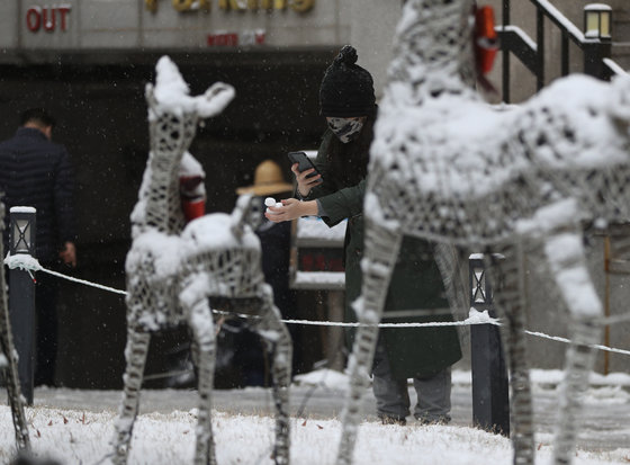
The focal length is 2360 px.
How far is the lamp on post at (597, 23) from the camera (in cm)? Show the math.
Endpoints: (597, 3), (597, 38)
Real size ≈ 25.5 cm
Size in the image = 38 − 3 = 35 px
Distance = focal length × real size ÷ size in the image = 2360 × 25.5 ÷ 35 = 1719.4 cm
